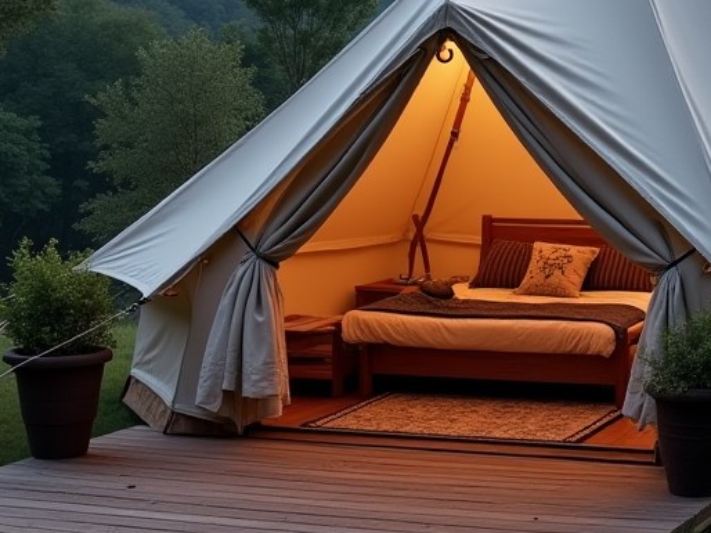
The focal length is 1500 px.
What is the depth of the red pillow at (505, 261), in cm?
893.0
